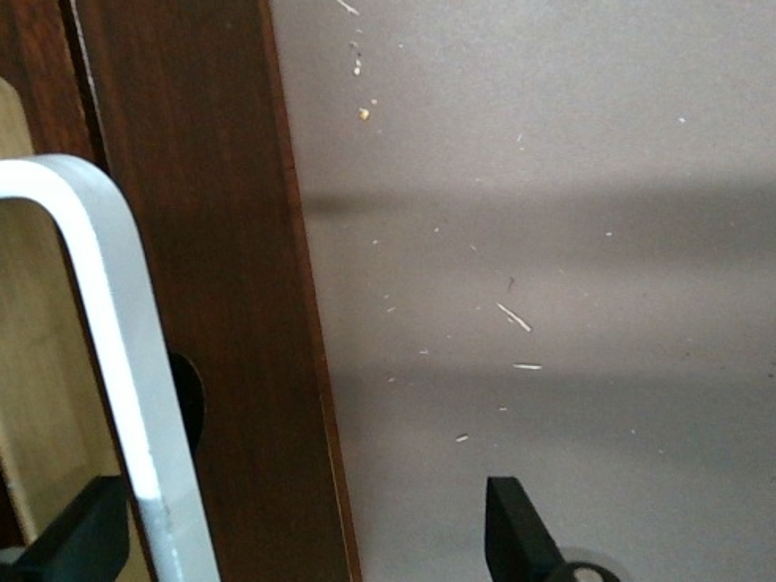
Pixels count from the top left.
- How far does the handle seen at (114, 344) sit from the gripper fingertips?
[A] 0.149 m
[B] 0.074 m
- [B]
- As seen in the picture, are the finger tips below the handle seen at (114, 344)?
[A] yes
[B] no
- [A]
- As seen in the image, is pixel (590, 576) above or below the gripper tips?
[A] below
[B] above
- [A]
